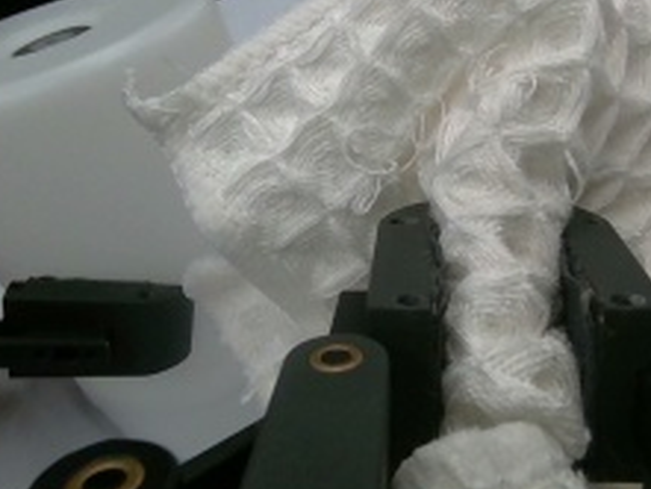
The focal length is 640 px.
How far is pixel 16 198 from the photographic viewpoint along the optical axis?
0.158 meters

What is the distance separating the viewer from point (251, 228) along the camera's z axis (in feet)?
0.337

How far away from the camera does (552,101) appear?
9.0 cm

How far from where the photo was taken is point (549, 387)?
7.7 cm

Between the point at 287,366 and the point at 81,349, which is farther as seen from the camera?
the point at 81,349

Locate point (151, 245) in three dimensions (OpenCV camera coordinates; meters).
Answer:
(-0.042, 0.000, 0.169)

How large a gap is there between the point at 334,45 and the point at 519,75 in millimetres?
31

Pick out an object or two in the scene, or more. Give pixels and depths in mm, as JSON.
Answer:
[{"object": "cup", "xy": [36, 148], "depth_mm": 151}, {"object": "waffle-weave cloth", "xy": [508, 136], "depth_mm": 90}]

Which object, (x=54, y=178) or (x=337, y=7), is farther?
(x=54, y=178)

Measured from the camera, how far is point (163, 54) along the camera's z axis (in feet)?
0.505

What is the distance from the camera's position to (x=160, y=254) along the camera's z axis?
0.561 ft

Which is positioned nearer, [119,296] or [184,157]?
[184,157]

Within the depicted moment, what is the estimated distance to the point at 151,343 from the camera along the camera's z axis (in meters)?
0.162

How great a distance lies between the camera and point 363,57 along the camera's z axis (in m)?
0.099

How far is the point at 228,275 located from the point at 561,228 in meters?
0.065

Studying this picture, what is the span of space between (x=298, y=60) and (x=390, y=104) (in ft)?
0.057

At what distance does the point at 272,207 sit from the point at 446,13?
0.132ft

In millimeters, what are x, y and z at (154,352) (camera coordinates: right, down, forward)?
(-40, 26, 163)
